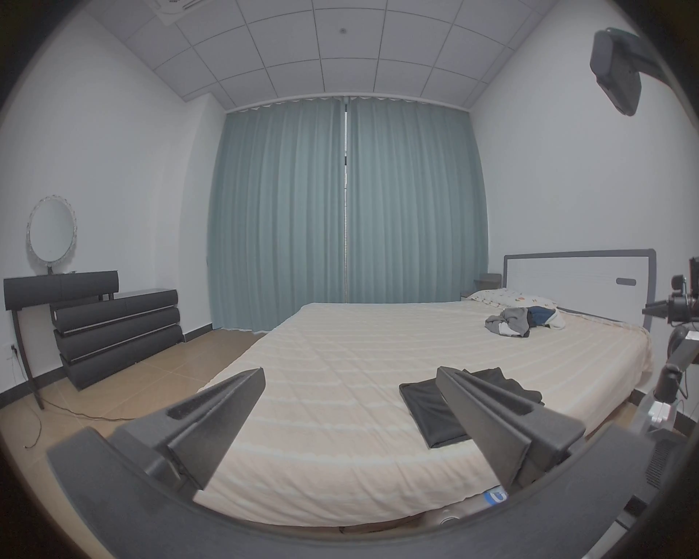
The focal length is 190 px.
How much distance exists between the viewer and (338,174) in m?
1.87

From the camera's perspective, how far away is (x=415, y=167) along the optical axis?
1868mm

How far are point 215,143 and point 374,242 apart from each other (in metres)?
2.38

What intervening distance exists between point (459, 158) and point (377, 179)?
1117mm

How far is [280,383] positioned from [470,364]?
59.8 cm

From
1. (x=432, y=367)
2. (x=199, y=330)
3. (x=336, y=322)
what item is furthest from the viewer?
(x=199, y=330)

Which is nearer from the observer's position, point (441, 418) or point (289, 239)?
point (441, 418)

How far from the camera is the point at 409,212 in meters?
1.90

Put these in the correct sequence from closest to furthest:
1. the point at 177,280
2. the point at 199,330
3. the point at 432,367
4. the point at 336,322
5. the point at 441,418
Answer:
the point at 441,418 < the point at 432,367 < the point at 336,322 < the point at 177,280 < the point at 199,330

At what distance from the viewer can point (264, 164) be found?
186.3 cm

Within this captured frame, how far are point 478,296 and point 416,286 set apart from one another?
0.64 meters

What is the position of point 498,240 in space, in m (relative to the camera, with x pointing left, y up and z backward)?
(-1.661, 0.437, -1.733)

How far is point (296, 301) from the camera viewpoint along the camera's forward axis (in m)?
1.96

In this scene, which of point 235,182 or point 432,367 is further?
point 235,182

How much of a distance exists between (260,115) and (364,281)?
2.50 meters

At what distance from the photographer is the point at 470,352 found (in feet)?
2.03

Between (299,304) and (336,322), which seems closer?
(336,322)

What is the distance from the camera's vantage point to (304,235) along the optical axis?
1.91 meters

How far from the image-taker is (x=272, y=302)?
1961mm

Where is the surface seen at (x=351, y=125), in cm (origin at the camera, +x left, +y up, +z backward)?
(-3.3, 181.8, -183.0)

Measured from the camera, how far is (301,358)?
0.62m

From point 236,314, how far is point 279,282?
677mm

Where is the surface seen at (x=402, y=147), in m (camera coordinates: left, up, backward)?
(-0.619, 1.522, -1.859)
